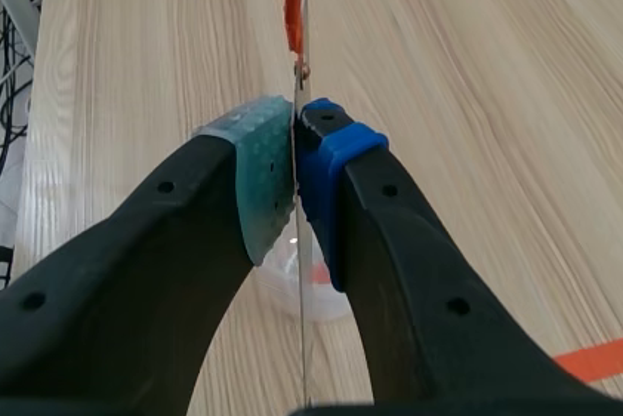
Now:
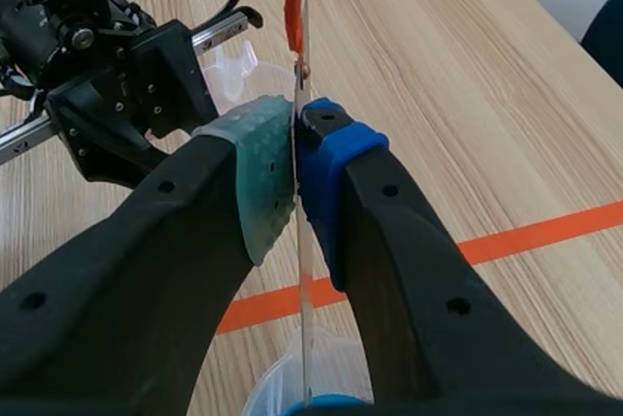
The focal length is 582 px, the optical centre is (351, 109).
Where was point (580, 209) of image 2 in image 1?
out of view
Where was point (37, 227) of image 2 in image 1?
hidden
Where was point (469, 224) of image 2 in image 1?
[572, 328]
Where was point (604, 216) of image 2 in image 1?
out of view
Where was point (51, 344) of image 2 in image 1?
on the gripper
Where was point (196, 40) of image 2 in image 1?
hidden
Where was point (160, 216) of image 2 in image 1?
on the gripper
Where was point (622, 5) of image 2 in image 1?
out of view
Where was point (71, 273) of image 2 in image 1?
on the gripper
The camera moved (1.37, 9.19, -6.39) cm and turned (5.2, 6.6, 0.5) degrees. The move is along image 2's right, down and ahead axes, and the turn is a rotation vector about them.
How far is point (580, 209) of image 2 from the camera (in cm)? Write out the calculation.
In image 1: out of view, so can't triangulate
Depth ≈ 47.0 cm
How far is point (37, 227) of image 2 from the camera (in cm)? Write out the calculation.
In image 1: hidden, so can't triangulate
Depth ≈ 40.9 cm
